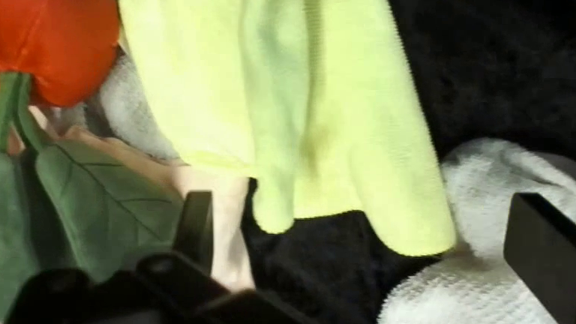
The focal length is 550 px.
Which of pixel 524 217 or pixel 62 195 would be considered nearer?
pixel 524 217

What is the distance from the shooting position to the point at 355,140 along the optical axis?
0.271 metres

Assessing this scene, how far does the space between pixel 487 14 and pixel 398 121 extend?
6.7cm

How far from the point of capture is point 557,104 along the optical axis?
283mm

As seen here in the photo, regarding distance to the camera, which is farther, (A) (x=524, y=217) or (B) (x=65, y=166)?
(B) (x=65, y=166)

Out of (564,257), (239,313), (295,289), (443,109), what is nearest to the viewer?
(239,313)

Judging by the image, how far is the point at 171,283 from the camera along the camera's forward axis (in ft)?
0.357

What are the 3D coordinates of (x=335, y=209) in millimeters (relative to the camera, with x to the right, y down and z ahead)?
(27, 27, 314)

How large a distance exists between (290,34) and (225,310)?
0.461ft

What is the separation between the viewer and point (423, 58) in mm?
284

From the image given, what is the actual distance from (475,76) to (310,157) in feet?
0.307

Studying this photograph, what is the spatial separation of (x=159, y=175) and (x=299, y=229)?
0.347ft

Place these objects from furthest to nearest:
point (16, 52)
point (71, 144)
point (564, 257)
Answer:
1. point (71, 144)
2. point (16, 52)
3. point (564, 257)

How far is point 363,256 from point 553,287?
21.7cm

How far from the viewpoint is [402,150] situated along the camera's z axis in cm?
27.5

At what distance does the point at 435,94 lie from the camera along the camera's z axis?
293 millimetres

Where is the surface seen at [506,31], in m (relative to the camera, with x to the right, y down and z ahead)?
(0.106, -0.063, 0.270)

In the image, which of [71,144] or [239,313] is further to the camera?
[71,144]

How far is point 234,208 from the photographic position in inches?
12.04

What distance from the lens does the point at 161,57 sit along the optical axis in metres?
0.260

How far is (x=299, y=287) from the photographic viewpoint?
1.239 ft

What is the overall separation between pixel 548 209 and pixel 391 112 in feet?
0.397

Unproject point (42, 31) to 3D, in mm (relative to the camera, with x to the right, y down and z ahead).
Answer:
(-112, -59, 242)
